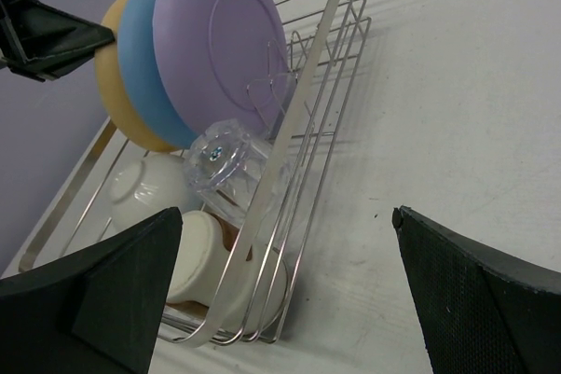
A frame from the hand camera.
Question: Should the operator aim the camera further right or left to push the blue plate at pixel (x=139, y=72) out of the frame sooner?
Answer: right

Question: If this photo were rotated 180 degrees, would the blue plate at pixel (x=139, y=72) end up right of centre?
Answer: yes

